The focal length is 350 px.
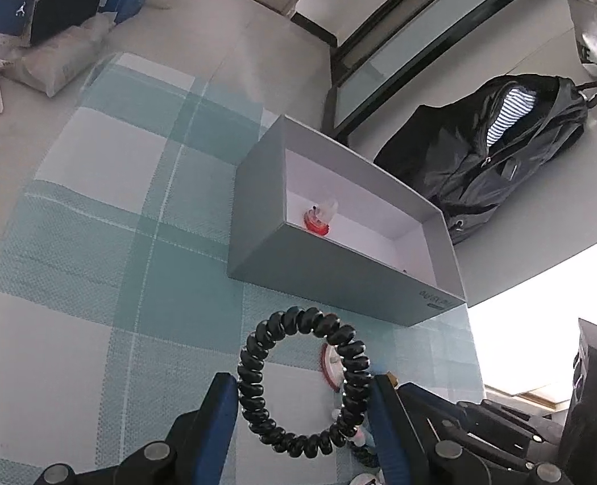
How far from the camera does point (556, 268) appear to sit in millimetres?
451

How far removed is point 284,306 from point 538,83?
0.608m

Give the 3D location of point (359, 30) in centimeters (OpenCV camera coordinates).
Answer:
(36.1, -131.6, 184.4)

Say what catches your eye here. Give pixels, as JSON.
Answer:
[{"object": "black coil bracelet", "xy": [301, 377]}]

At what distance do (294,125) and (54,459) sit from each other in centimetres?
23.9

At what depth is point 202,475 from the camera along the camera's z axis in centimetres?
6.4

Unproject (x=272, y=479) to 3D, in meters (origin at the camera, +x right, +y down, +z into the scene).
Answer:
(-0.015, 0.128, 0.160)

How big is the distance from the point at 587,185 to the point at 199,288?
0.608m

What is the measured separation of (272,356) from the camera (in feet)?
0.668

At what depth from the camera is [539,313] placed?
0.560 m

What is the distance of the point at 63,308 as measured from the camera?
142 mm

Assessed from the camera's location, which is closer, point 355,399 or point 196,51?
point 355,399

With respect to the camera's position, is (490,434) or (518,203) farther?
(518,203)

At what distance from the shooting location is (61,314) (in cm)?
14.0

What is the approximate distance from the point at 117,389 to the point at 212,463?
9.4 cm

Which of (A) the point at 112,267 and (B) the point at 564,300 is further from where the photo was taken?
(B) the point at 564,300

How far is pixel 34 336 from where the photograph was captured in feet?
0.413

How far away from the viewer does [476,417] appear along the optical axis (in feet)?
0.653
